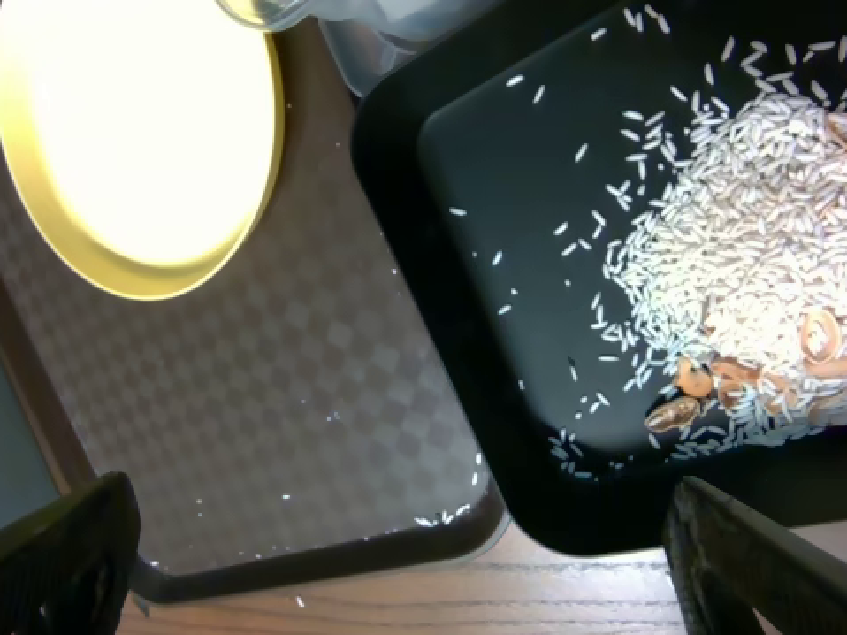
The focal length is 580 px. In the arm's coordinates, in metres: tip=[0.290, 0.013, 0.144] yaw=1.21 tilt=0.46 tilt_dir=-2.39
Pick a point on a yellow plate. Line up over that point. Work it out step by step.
Yellow plate: pixel (138, 82)
Spot straight below the gripper: (550, 321)
Offset right in the picture ≈ -0.212 m
Offset up in the picture ≈ 0.104 m
Picture right, in the arm's axes = (cos(yaw), sin(yaw)) = (cos(1.21), sin(1.21)) = (0.353, 0.936)
Picture up, in the arm's axes = (-sin(yaw), cos(yaw)) = (-0.936, 0.353)
Move = offset right × picture right + offset up × picture up = -0.212 × (0.353, 0.936) + 0.104 × (-0.936, 0.353) = (-0.172, -0.162) m
Target = tip + move = (0.290, 0.013) + (-0.172, -0.162) = (0.118, -0.149) m
Distance to move = √((-0.172)² + (-0.162)²) = 0.236 m
Already lined up (within 0.02 m)? 0.236 ≥ 0.02, so no
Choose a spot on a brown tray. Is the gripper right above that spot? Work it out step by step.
Brown tray: pixel (251, 391)
Spot straight below the gripper: (550, 321)
Offset right in the picture ≈ -0.153 m
Offset up in the picture ≈ -0.056 m
Picture right, in the arm's axes = (cos(yaw), sin(yaw)) = (cos(1.21), sin(1.21)) = (0.353, 0.936)
Picture up, in the arm's axes = (-sin(yaw), cos(yaw)) = (-0.936, 0.353)
Move = offset right × picture right + offset up × picture up = -0.153 × (0.353, 0.936) + (-0.056) × (-0.936, 0.353) = (-0.002, -0.163) m
Target = tip + move = (0.290, 0.013) + (-0.002, -0.163) = (0.288, -0.150) m
Distance to move = √((-0.002)² + (-0.163)²) = 0.163 m
Lined up (within 0.02 m)? 0.163 ≥ 0.02, so no
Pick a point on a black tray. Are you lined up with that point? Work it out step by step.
Black tray: pixel (464, 147)
Spot straight below the gripper: (550, 321)
Offset right in the picture ≈ -0.039 m
Offset up in the picture ≈ 0.069 m
Picture right, in the arm's axes = (cos(yaw), sin(yaw)) = (cos(1.21), sin(1.21)) = (0.353, 0.936)
Picture up, in the arm's axes = (-sin(yaw), cos(yaw)) = (-0.936, 0.353)
Move = offset right × picture right + offset up × picture up = -0.039 × (0.353, 0.936) + 0.069 × (-0.936, 0.353) = (-0.078, -0.012) m
Target = tip + move = (0.290, 0.013) + (-0.078, -0.012) = (0.212, 0.001) m
Distance to move = √((-0.078)² + (-0.012)²) = 0.079 m
Lined up (within 0.02 m)? 0.079 ≥ 0.02, so no
